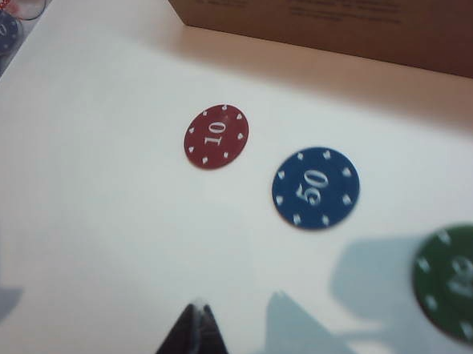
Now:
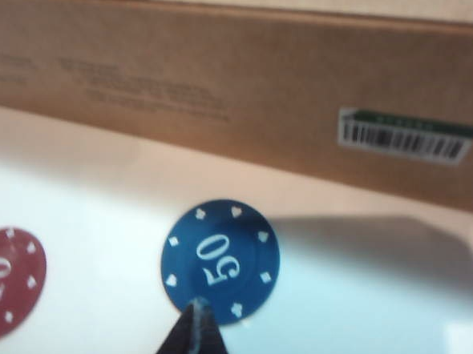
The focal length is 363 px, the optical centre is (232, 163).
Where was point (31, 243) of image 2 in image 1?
[239, 114]
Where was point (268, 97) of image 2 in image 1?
[435, 0]
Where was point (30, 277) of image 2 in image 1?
[239, 133]
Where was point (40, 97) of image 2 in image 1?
[251, 17]
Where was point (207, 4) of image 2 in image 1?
out of view
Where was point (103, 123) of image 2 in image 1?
[291, 37]
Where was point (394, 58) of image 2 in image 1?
out of view
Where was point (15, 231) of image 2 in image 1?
[227, 106]
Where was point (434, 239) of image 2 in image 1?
out of view
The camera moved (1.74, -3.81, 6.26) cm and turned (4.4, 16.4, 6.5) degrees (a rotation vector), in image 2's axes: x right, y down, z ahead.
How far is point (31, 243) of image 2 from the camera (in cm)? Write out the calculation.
Same point in image 1: (239, 114)
Lens distortion: small
Corrected for the turn = (239, 114) rotated by (-4.4, -16.4, -6.5) degrees = (129, 147)
Parallax in x = 129 - 31 = 98 px
Pixels from centre = 129 - 232 = -103 px
Depth = (focal length * move right - pixels from centre * move ahead) / parallax = (363 * 1.74 - (-103) * 6.26) / 98 = (631.62 - (-644.78)) / 98 = 1276.4 / 98 = 13.0 cm
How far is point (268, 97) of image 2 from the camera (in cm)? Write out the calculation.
Same point in image 1: (435, 0)
Lens distortion: small
Corrected for the turn = (435, 0) rotated by (-4.4, -16.4, -6.5) degrees = (296, 33)
Parallax in y = 33 - 97 = -64 px
Pixels from centre = 33 - 163 = -130 px
Depth = (focal length * move down - pixels from centre * move ahead) / parallax = (363 * (-3.81) - (-130) * 6.26) / (-64) = (-1383.03 - (-813.8)) / (-64) = -569.23 / (-64) = 8.9 cm
